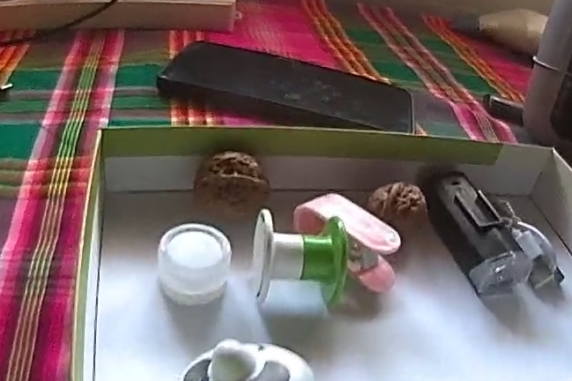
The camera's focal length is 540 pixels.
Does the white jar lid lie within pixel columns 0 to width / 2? yes
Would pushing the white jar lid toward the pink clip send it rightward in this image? yes
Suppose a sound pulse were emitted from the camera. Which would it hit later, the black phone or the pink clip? the black phone
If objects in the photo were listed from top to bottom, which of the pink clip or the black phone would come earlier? the black phone
